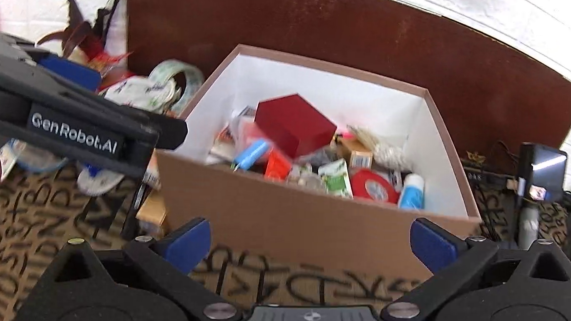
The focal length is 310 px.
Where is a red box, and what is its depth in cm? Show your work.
Location: (293, 124)
Endpoints: (263, 100), (320, 148)
Size in pixels = √((320 − 263)² + (148 − 100)²) = 75 px
True size ≈ 9.4 cm
Distance = focal length × true size / size in pixels = 310 × 9.4 / 75 = 38.9 cm
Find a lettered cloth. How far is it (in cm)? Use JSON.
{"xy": [74, 230], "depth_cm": 26.5}
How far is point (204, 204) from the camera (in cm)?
27.0
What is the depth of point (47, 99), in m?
0.08
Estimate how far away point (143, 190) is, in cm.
31.3
